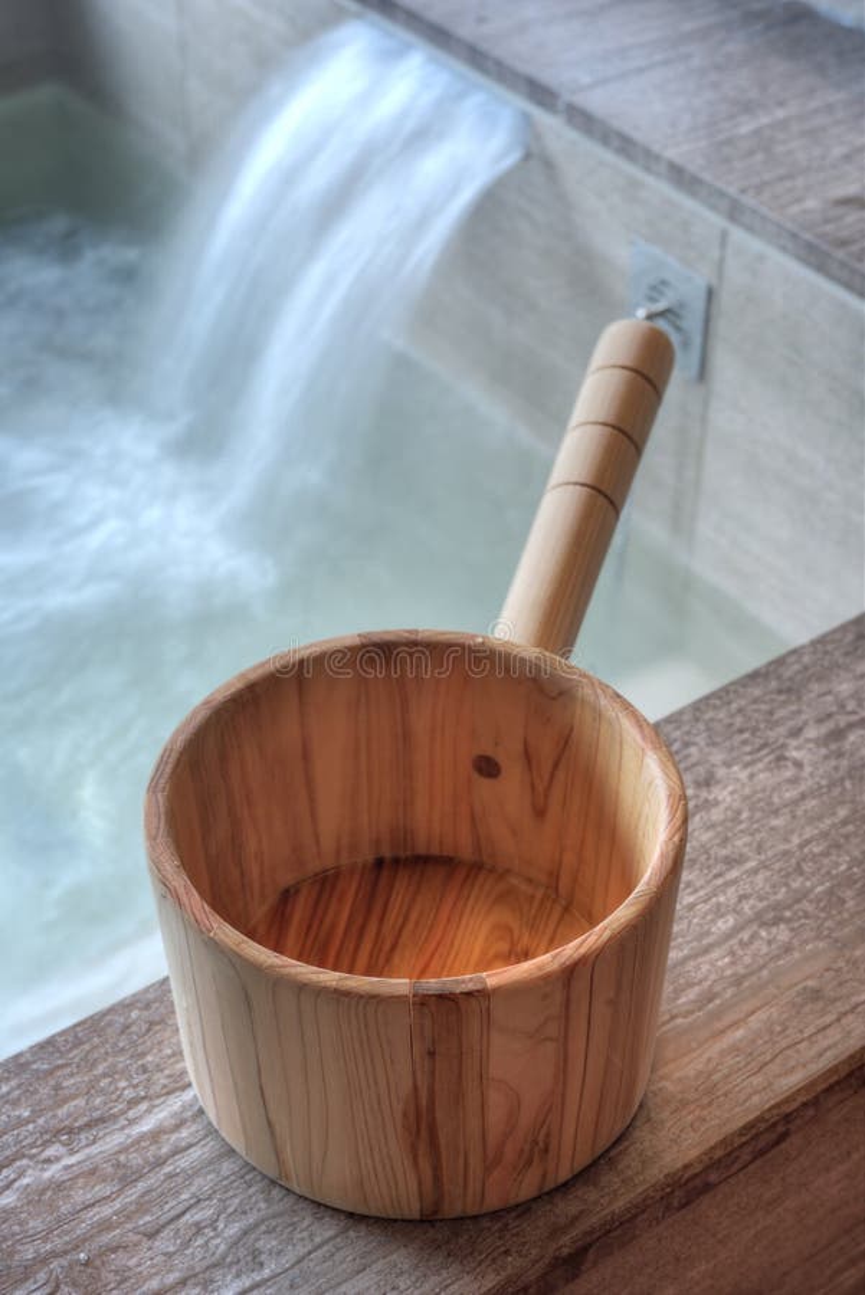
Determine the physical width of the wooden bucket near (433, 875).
18.1 cm.
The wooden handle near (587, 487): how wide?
2.8 cm.
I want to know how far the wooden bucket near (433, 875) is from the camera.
91.0 cm.
